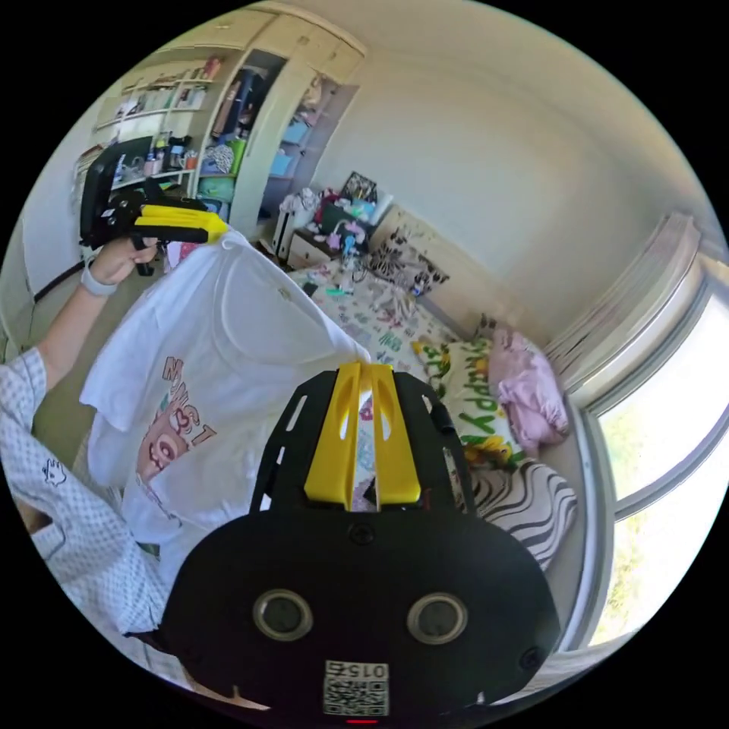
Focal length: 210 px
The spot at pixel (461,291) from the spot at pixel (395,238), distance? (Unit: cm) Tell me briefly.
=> They're about 76 centimeters apart.
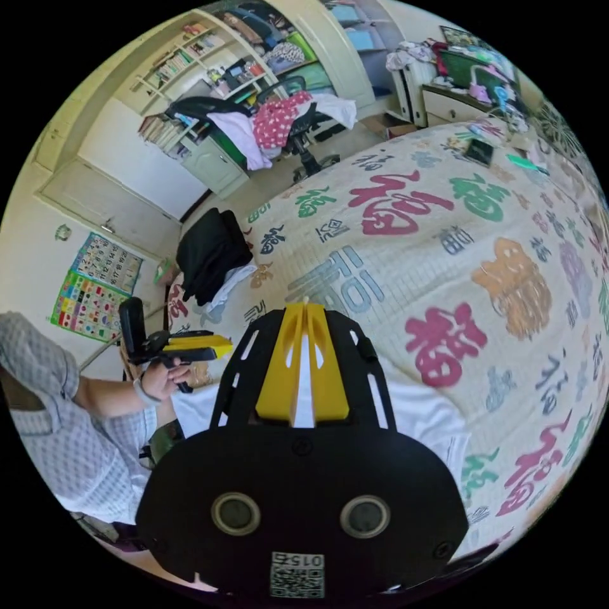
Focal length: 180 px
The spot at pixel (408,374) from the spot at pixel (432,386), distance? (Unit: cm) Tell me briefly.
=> They're about 4 centimeters apart.
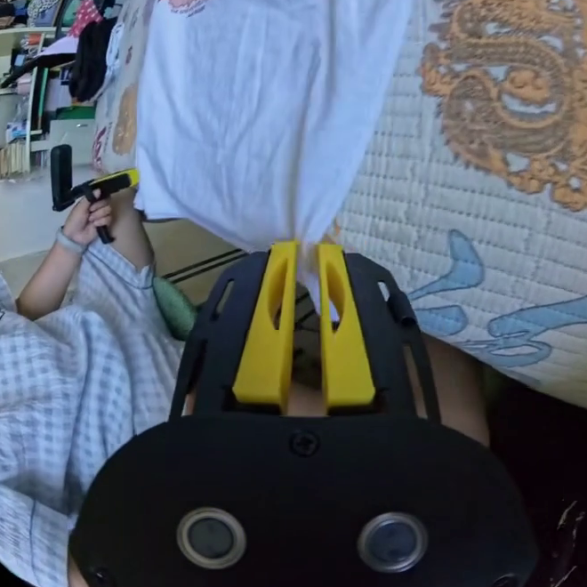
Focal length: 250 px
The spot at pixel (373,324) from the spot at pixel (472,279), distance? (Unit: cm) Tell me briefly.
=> They're about 5 centimeters apart.
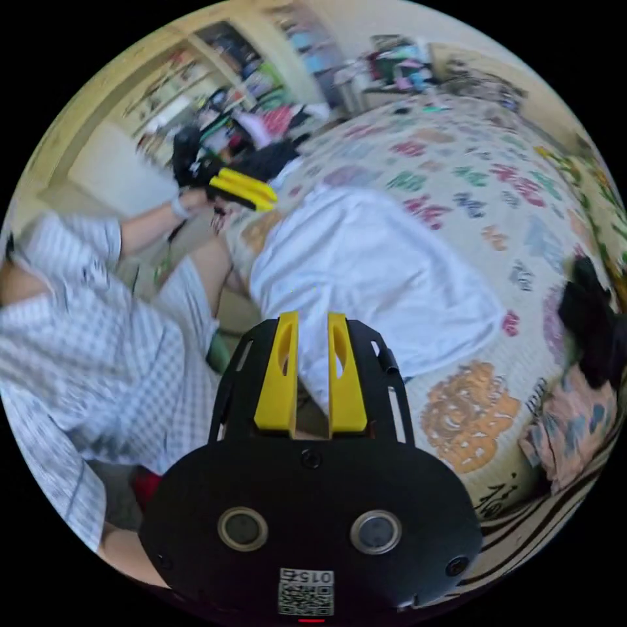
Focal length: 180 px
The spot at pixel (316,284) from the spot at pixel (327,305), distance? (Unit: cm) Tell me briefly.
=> They're about 4 centimeters apart.
